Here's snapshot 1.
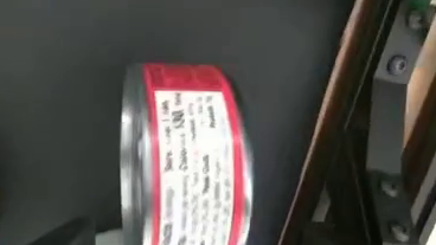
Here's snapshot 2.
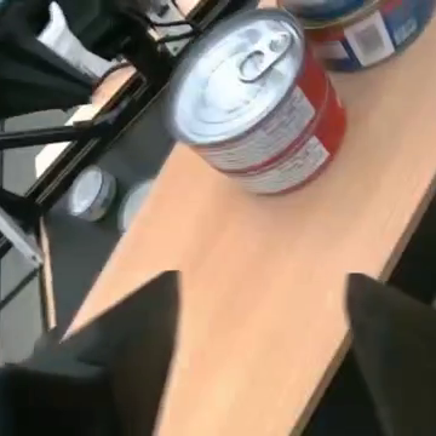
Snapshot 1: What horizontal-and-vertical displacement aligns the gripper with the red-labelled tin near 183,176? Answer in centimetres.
Left by 0.6 cm and up by 1.5 cm.
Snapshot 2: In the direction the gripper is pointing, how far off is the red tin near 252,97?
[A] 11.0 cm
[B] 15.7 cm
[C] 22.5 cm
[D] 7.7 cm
[A]
